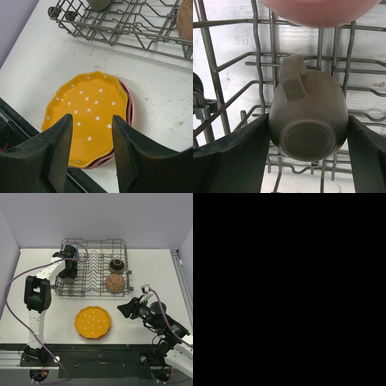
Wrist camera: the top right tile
How much jaw opening does the grey-green cup @ (308, 116) require?
5.5 centimetres
how far away is the grey-green cup @ (308, 116) from the camera in this shot
10.9 centimetres
